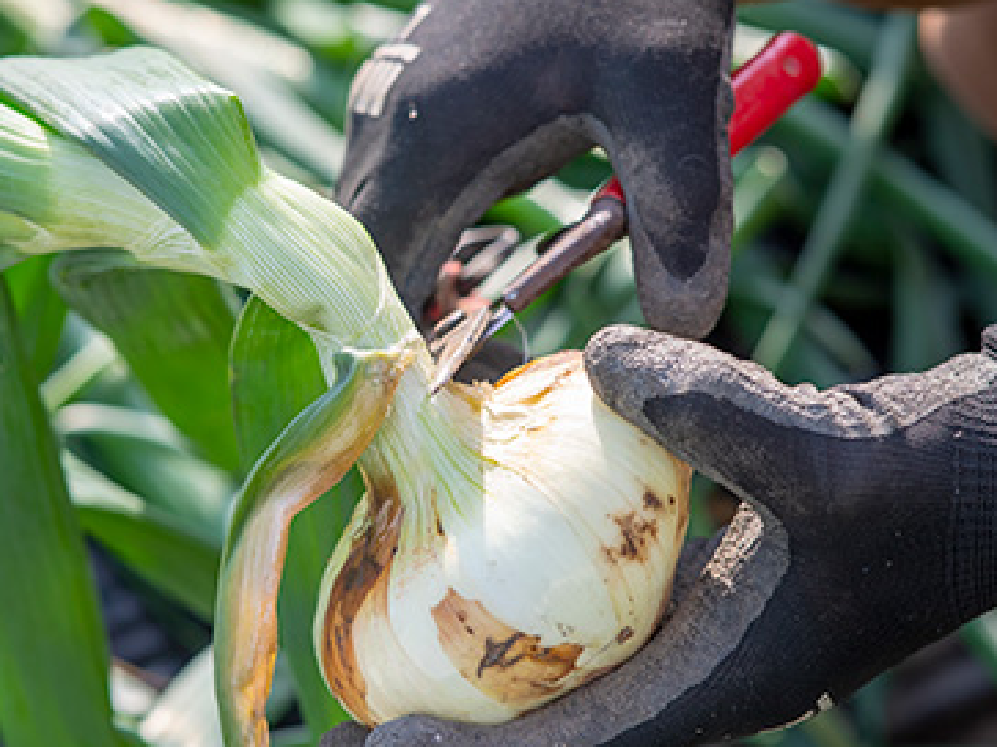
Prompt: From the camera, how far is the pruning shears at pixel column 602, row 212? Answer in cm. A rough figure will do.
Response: About 57 centimetres

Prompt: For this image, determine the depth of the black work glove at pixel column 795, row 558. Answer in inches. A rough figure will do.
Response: About 20 inches

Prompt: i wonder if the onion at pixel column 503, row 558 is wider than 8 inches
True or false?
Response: False

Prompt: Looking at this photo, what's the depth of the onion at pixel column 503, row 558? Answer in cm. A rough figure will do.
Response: About 50 centimetres

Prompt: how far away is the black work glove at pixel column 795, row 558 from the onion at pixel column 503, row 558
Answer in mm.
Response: About 71 millimetres

